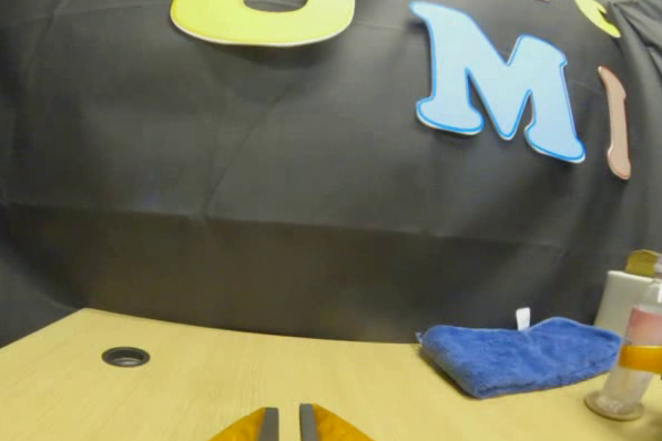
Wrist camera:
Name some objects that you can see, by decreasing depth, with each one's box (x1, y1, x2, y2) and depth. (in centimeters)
- blue letter M: [409, 1, 584, 163]; 47.3 cm
- blue towel: [420, 317, 623, 399]; 40.4 cm

